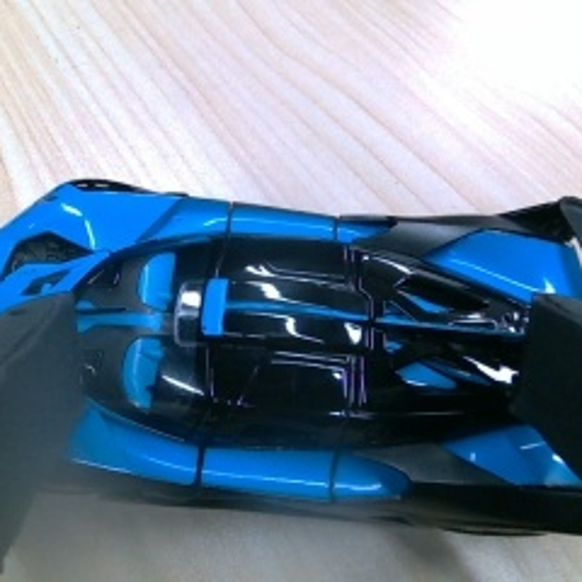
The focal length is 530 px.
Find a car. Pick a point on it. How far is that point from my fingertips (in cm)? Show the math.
Where the fingertips would meet: at (293, 321), depth ≈ 11.2 cm
Car: at (299, 338), depth ≈ 9.4 cm
Forward = object depth − fingertip depth = 9.4 − 11.2 = -1.8 cm
Right of the fingertips ≈ 0.0 cm
Down from the fingertips ≈ 0.2 cm
Distance = √(forward² + right² + down²) = √((-1.8)² + 0.0² + 0.2²) = 1.8 cm
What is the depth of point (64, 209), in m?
0.119
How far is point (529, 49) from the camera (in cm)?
18.9
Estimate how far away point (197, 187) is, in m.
0.153
